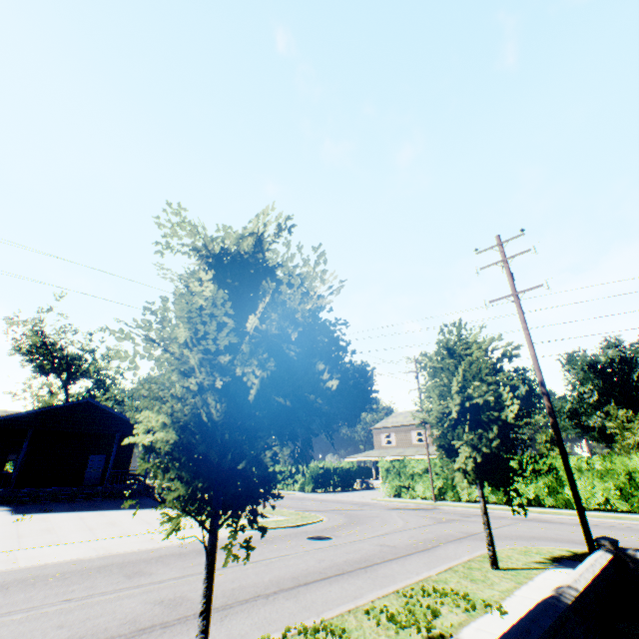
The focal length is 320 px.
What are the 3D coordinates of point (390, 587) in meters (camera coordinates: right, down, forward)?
(1.76, 6.60, 7.87)

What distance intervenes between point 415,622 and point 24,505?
23395mm

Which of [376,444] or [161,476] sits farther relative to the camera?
[376,444]

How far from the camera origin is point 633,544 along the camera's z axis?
1180 cm

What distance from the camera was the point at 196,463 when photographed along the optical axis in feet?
13.7

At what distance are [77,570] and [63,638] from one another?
15.7 ft

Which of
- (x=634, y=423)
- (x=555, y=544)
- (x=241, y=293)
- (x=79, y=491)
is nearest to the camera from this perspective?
(x=241, y=293)

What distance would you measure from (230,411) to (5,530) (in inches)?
689

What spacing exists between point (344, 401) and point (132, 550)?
6005cm

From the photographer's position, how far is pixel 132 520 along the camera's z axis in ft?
54.4

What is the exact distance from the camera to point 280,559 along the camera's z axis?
33.6ft

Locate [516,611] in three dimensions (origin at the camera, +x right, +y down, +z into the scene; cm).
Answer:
(385, 571, 624)

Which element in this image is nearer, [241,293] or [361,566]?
[241,293]

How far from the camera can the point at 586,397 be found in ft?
180

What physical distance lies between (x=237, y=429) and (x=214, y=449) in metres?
0.63

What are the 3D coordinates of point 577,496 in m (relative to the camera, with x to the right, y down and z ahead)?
(8.16, 5.60, 10.10)

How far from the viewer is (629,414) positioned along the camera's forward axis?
119 ft

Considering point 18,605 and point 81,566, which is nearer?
point 18,605

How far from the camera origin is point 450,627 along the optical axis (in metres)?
5.63

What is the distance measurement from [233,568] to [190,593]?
208cm

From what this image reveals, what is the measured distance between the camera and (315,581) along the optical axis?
27.2 feet

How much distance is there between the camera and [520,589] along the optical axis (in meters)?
7.35

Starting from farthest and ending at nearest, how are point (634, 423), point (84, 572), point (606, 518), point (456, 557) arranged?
point (634, 423)
point (606, 518)
point (456, 557)
point (84, 572)
